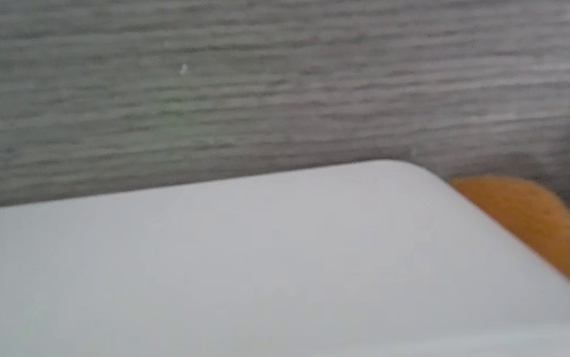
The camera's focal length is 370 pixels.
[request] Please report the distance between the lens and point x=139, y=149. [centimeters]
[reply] 8.1
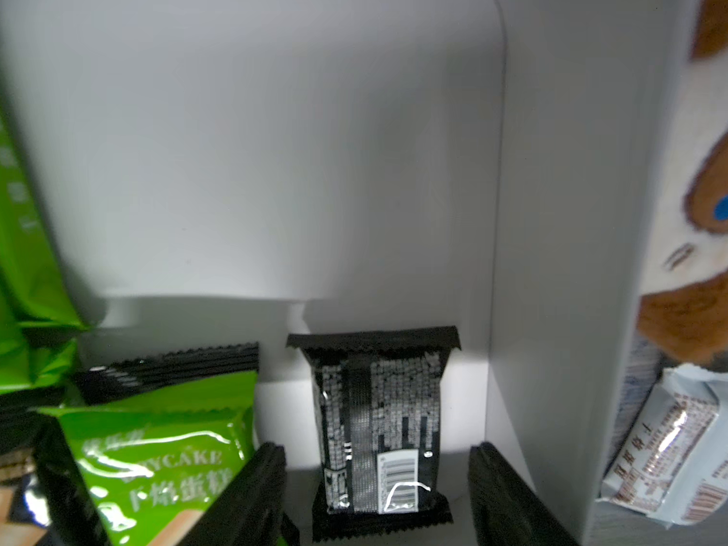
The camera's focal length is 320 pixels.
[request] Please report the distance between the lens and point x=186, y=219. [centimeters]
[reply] 9.8
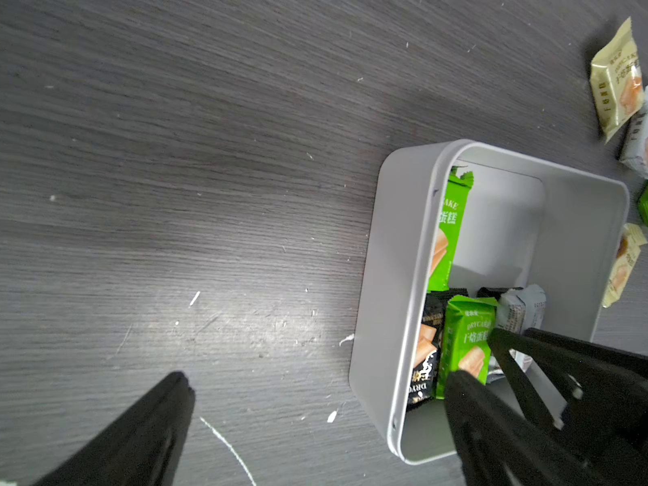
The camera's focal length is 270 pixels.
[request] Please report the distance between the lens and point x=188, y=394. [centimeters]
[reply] 10.1
